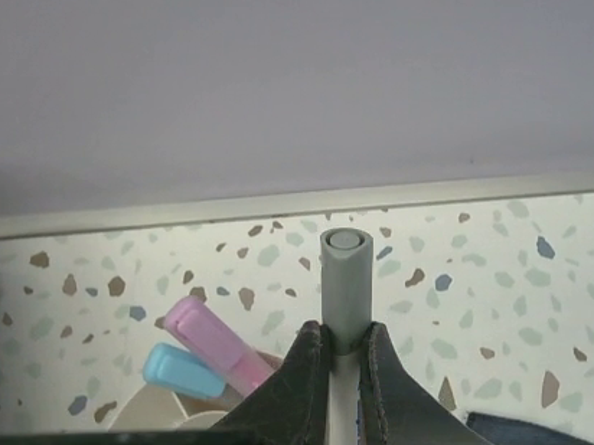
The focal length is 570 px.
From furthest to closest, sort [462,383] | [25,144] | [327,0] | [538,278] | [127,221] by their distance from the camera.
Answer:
[127,221], [25,144], [538,278], [462,383], [327,0]

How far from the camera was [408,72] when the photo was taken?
409mm

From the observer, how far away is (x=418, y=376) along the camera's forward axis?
0.41 metres

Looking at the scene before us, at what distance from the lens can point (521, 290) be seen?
16.90 inches

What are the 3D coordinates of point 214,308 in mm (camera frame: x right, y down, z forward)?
(-66, 70, 459)

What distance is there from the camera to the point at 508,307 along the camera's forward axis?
423 millimetres

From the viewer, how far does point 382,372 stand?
10.5cm

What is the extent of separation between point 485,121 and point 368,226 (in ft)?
0.42

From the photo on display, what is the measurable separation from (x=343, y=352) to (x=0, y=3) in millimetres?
336

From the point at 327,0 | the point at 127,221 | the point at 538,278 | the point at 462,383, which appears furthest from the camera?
the point at 127,221

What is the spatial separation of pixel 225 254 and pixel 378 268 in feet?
0.42

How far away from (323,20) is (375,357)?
0.988 feet

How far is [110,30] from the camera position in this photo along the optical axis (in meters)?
0.38

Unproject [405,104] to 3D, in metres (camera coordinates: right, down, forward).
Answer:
(0.084, -0.090, 0.437)

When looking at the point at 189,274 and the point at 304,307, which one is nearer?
the point at 304,307

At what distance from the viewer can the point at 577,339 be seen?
40.2cm

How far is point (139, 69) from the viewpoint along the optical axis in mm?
408

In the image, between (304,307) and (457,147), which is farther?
(457,147)

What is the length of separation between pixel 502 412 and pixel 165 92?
333mm

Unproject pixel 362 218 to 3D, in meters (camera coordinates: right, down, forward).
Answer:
(0.057, -0.003, 0.485)

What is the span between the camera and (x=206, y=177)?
0.51m

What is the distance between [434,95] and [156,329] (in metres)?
0.28

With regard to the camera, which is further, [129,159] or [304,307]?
[129,159]
